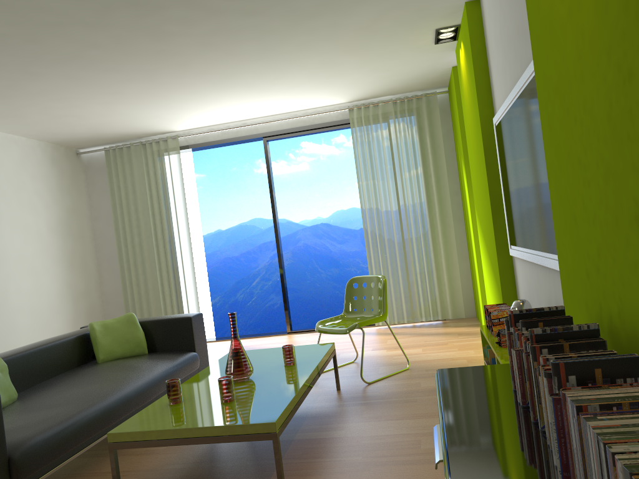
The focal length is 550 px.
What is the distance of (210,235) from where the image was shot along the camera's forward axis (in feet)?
41.4

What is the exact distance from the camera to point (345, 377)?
173 inches

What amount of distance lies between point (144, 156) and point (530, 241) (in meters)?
5.24

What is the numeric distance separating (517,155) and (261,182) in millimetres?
10225

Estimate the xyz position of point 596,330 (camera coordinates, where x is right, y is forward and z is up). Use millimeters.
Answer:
(677, 1350, -223)

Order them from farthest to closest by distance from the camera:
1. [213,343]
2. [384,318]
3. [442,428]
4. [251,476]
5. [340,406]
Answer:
[213,343] > [384,318] > [340,406] > [251,476] > [442,428]

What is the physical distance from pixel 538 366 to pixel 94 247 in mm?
6828

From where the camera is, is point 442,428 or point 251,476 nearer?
point 442,428

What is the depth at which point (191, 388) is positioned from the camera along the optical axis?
3.19m

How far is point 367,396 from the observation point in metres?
3.78

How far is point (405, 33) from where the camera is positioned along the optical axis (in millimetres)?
4374

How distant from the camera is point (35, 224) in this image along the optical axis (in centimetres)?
613

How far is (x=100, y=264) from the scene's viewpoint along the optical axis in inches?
282

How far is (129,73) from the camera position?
4478 mm

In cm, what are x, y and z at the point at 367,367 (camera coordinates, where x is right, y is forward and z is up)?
(40, 460, -107)

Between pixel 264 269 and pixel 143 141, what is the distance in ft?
21.0

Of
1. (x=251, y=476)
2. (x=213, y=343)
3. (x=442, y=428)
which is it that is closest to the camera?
(x=442, y=428)

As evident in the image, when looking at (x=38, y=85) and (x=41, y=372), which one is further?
(x=38, y=85)

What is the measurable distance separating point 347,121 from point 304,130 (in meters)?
0.53

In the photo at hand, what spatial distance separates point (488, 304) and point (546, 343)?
142 inches

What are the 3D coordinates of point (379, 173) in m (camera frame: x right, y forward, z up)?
(0.68, 6.36, 0.76)

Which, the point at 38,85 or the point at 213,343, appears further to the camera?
the point at 213,343

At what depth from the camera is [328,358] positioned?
12.3 feet
